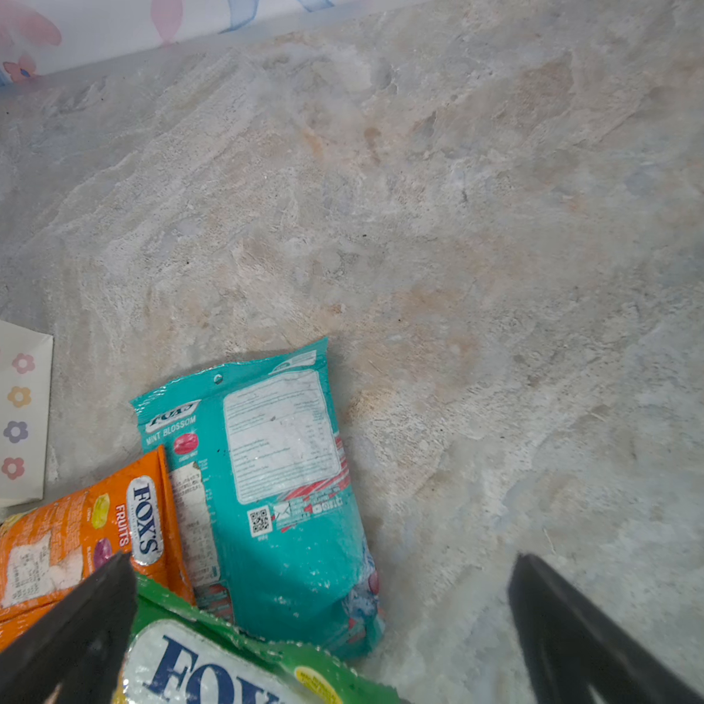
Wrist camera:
Looking from the camera, where would a wedge on the teal pouch @ (x=243, y=423) stop it from drifting sideways into the orange pouch @ (x=47, y=546), left or right? Left.
If each object's y is its pixel distance from the top edge of the image, which is farther from zero, the teal pouch @ (x=243, y=423) or the orange pouch @ (x=47, y=546)? The orange pouch.
Suppose the orange pouch @ (x=47, y=546) and the teal pouch @ (x=243, y=423) swapped positions. From the camera's view, which side of the orange pouch @ (x=47, y=546) would the teal pouch @ (x=243, y=423) sit on, left or right? Left.
